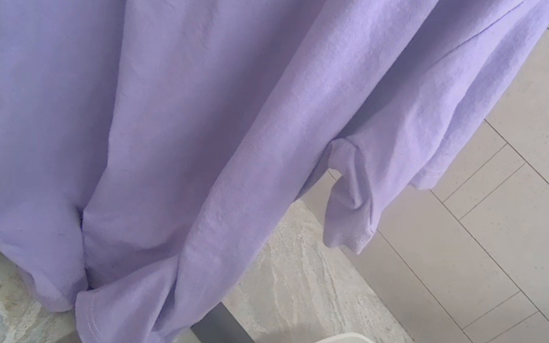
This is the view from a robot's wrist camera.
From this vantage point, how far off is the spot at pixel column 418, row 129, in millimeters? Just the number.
259

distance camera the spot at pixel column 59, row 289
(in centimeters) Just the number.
41.2

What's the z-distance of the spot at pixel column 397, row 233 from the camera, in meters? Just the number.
0.752

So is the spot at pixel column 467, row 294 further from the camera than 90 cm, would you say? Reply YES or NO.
NO

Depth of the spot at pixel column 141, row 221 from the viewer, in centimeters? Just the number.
41.3

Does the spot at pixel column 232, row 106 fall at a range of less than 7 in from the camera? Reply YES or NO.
NO

